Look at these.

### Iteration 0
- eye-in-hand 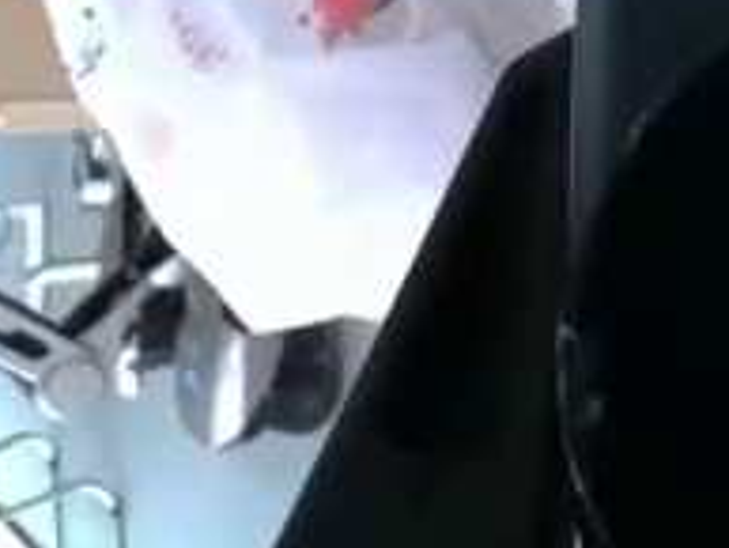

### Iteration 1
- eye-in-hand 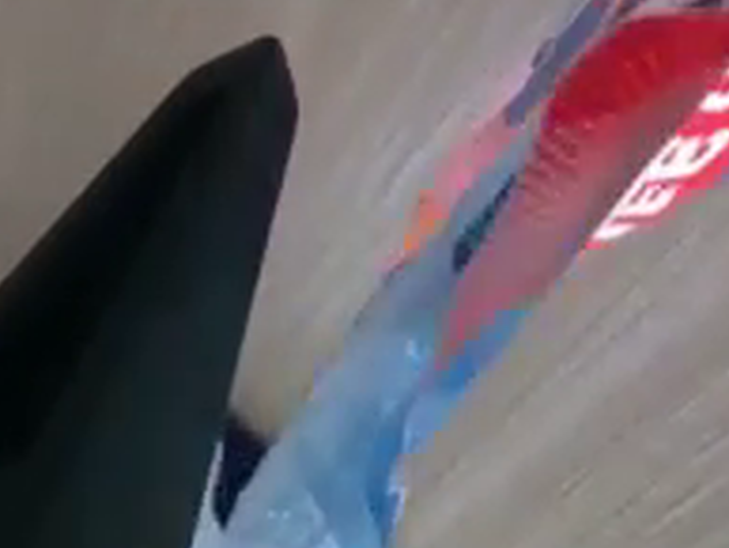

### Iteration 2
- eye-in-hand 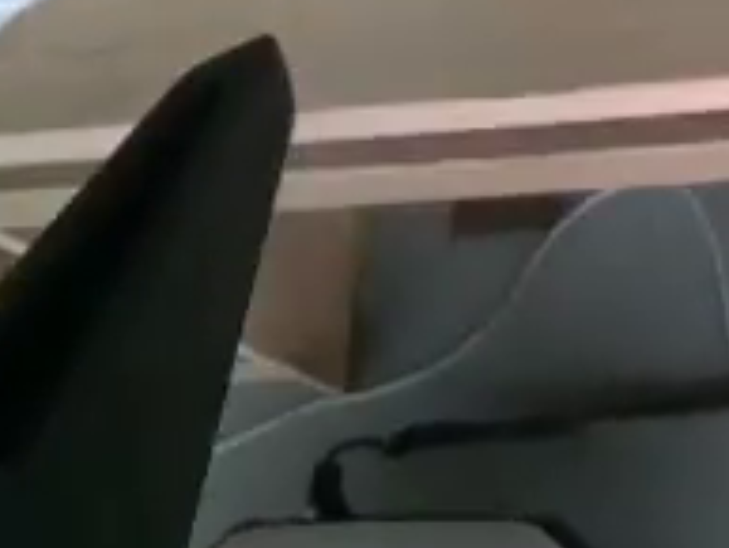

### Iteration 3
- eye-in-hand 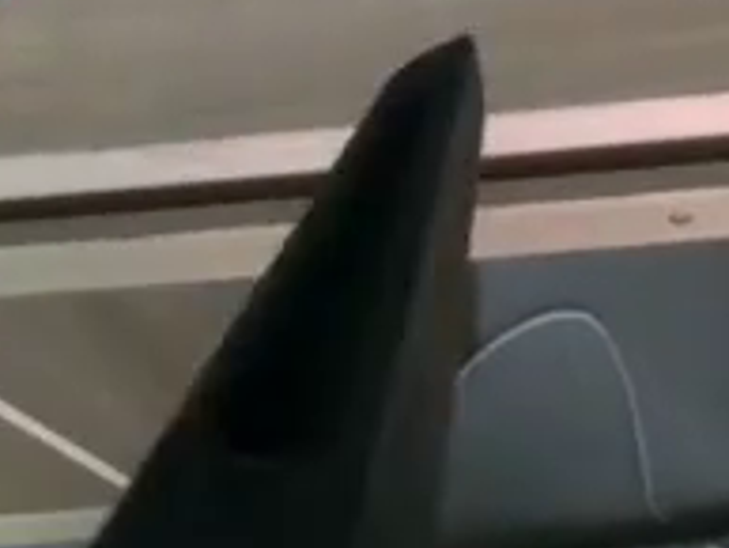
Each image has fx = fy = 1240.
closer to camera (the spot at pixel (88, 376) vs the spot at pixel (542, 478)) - the spot at pixel (88, 376)
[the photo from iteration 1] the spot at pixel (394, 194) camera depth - 38.4 cm
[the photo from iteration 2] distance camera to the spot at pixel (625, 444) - 114.8 cm
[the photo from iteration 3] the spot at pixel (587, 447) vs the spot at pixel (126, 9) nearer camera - the spot at pixel (126, 9)
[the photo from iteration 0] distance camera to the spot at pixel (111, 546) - 337.9 cm
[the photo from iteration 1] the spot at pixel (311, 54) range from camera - 37.8 cm
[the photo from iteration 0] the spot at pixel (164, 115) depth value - 54.5 cm
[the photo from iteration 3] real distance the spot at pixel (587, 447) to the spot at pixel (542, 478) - 4.8 cm
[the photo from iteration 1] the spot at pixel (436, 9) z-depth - 33.4 cm
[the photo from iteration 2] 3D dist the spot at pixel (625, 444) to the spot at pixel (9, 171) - 67.5 cm
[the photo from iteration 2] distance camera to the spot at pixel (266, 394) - 126.2 cm
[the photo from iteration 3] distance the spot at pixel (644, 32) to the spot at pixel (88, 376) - 60.7 cm
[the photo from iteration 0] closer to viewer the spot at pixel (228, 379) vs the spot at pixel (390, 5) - the spot at pixel (390, 5)
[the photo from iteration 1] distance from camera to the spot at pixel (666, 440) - 35.8 cm
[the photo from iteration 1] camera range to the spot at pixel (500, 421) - 40.6 cm
